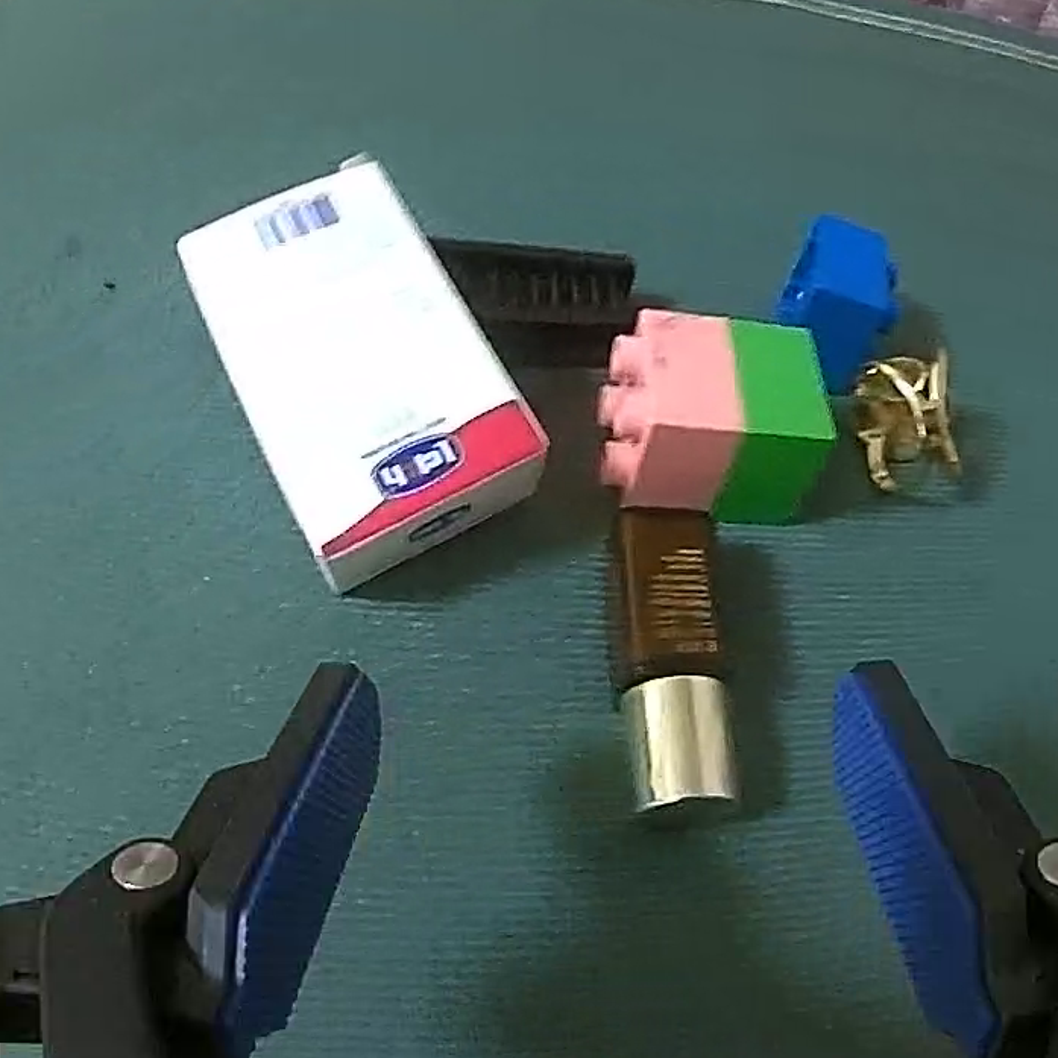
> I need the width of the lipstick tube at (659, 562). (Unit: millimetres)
20 millimetres
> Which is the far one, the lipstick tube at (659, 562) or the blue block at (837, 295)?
The blue block
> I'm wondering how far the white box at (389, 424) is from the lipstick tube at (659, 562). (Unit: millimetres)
56 millimetres
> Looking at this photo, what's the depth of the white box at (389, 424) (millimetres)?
167 millimetres
